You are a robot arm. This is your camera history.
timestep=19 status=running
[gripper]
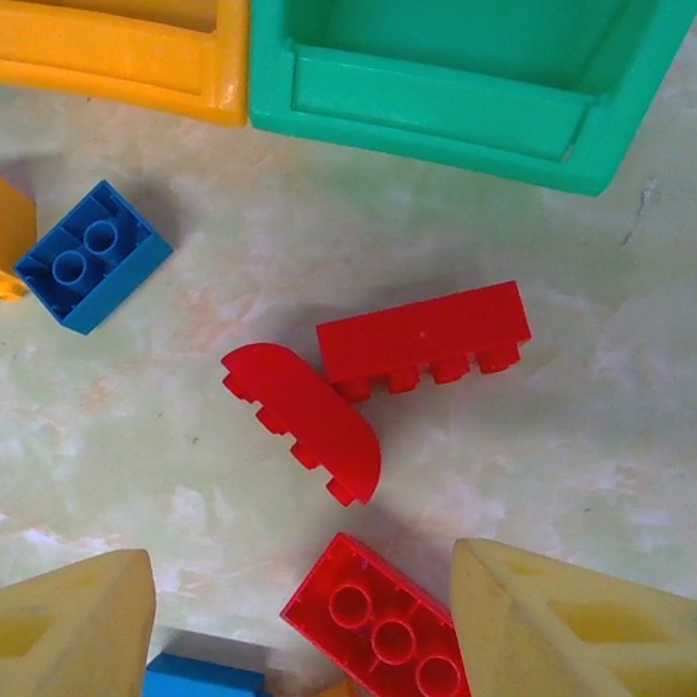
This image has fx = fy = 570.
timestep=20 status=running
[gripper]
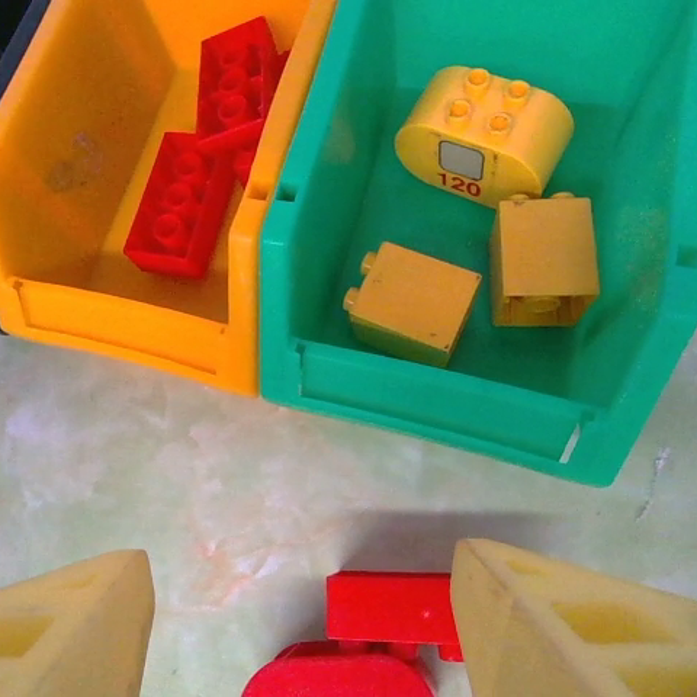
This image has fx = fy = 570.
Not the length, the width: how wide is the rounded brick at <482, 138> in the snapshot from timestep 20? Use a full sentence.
The rounded brick at <482, 138> in the snapshot from timestep 20 is roughly 5.9 cm across.
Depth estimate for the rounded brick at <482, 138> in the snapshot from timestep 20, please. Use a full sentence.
The depth of the rounded brick at <482, 138> in the snapshot from timestep 20 is 21.1 cm.
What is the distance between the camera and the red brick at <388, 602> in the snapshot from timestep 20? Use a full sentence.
The red brick at <388, 602> in the snapshot from timestep 20 has a depth from the camera of 17.9 cm.
